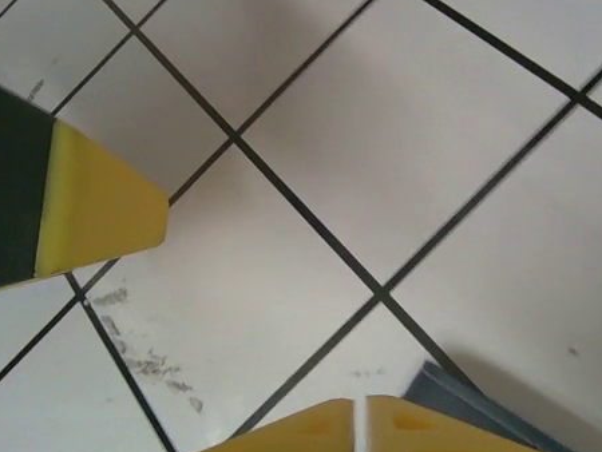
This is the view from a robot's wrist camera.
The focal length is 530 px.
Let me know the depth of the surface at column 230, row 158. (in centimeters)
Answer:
23.6cm
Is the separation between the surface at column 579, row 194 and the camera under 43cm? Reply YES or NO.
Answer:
YES
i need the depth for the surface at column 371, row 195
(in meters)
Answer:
0.203m
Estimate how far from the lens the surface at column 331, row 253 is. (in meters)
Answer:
0.203m
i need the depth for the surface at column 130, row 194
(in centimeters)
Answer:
14.2cm
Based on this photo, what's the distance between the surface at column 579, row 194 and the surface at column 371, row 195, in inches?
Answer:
2.9in
